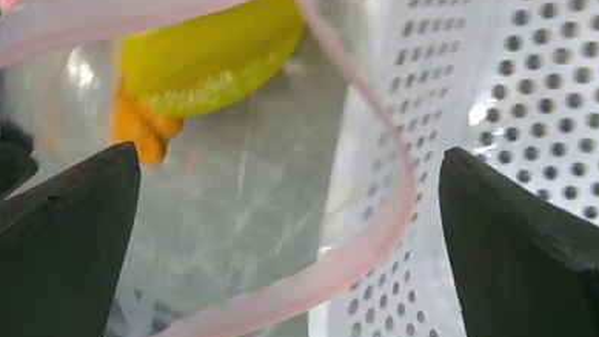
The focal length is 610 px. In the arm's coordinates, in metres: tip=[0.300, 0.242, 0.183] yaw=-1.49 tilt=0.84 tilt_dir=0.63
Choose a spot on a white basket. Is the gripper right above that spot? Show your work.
White basket: at (579, 16)
Spot straight below the gripper: (465, 71)
Gap right in the image: about 0.046 m
Gap up in the image: about 0.027 m
Image right, in the arm's axes = (cos(yaw), sin(yaw)) = (cos(-1.49), sin(-1.49)) = (0.081, -0.997)
Image up, in the arm's axes = (-sin(yaw), cos(yaw)) = (0.997, 0.081)
Move = gap right * image right + gap up * image up = 0.046 * (0.081, -0.997) + 0.027 * (0.997, 0.081) = (0.031, -0.044) m
Target = tip + move = (0.300, 0.242) + (0.031, -0.044) = (0.331, 0.198) m
Distance to move = sqrt(0.031^2 + (-0.044)^2) = 0.054 m
Lined up (within 0.02 m)? 0.054 >= 0.02, so no
